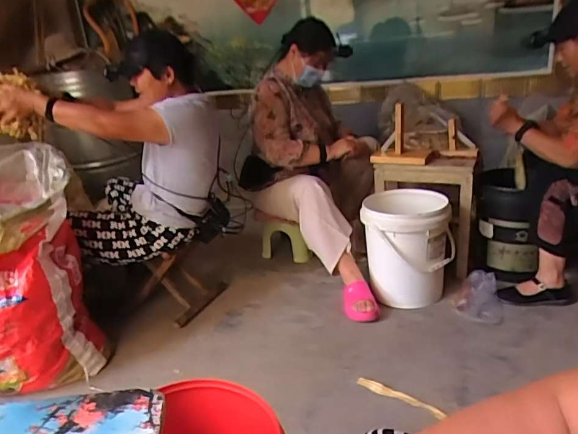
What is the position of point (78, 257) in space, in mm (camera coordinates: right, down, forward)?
(-627, 120, 1330)

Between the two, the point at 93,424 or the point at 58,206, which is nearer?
the point at 93,424

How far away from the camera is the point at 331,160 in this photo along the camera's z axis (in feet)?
5.298

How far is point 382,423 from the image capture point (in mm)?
1110

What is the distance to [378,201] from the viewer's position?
5.212 ft

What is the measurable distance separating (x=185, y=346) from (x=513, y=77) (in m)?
1.742

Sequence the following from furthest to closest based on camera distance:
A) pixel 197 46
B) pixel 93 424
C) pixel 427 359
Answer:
pixel 197 46, pixel 427 359, pixel 93 424

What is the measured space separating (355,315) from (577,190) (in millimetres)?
733

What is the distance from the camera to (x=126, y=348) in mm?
1409

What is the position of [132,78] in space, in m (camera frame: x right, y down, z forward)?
(-0.458, -0.406, 1.316)

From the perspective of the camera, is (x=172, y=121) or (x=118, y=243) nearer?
(x=172, y=121)

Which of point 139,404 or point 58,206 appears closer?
point 139,404

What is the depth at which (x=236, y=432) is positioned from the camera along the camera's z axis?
2.614 feet

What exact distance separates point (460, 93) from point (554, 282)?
0.939 m

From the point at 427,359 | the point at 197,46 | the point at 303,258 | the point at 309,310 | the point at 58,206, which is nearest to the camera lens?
the point at 58,206

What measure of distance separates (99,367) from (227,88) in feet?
4.708

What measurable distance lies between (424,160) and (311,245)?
48.8 centimetres

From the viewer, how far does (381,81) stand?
2126mm

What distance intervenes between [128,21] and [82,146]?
63.9 centimetres

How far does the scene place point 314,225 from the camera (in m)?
1.526

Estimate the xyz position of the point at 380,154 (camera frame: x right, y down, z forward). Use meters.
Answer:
(0.322, -0.220, 1.619)

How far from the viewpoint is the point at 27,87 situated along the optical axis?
3.823ft

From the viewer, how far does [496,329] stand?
138.1cm
